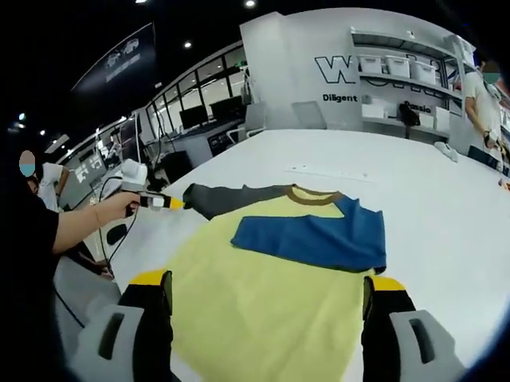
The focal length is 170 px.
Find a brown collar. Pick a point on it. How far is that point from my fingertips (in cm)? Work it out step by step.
Where the fingertips would meet: pixel (278, 267), depth ≈ 12.8 cm
Brown collar: pixel (333, 195), depth ≈ 37.0 cm
Ahead = object depth - fingertip depth = 37.0 - 12.8 = 24.2 cm
Right of the fingertips ≈ 15.0 cm
Down from the fingertips ≈ -6.4 cm
Distance = √(ahead² + right² + down²) = √(24.2² + 15.0² + (-6.4)²) = 29.2 cm
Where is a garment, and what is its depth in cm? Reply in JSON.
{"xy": [257, 317], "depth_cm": 18.5}
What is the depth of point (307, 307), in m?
0.186
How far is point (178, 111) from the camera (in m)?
4.188
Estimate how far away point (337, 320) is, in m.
0.158
